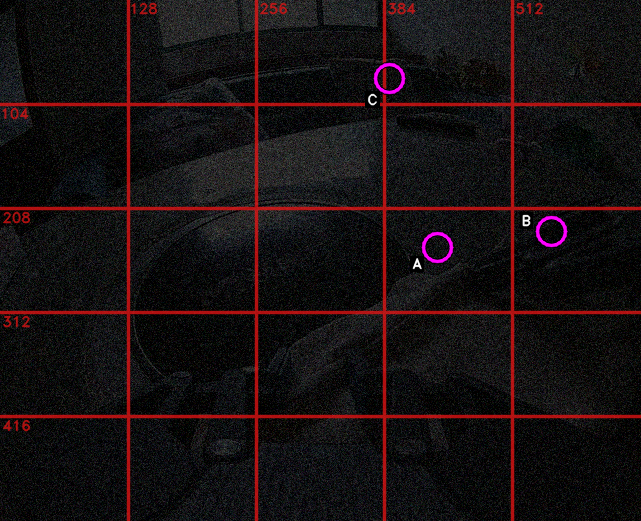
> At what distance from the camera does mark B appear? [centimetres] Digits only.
17.4
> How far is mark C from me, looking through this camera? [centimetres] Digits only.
179.2
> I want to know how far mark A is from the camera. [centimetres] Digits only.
26.2
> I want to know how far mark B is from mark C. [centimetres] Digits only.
201.5
